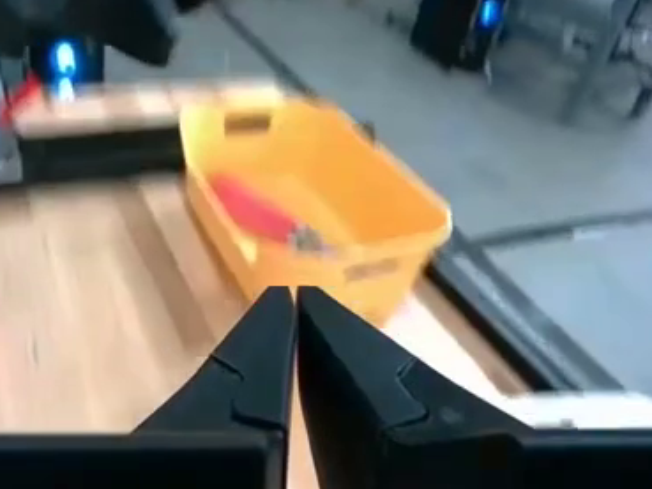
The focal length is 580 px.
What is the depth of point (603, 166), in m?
2.603
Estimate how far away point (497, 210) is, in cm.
218.0
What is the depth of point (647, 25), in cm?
317.4
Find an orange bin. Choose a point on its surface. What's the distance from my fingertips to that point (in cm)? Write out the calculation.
Where the fingertips would meet: pixel (305, 314), depth ≈ 10.9 cm
Orange bin: pixel (294, 145), depth ≈ 53.0 cm
Ahead = object depth − fingertip depth = 53.0 − 10.9 = 42.1 cm
Right of the fingertips ≈ 3.1 cm
Down from the fingertips ≈ -8.4 cm
Total distance = √(ahead² + right² + down²) = √(42.1² + 3.1² + (-8.4)²) = 43.0 cm
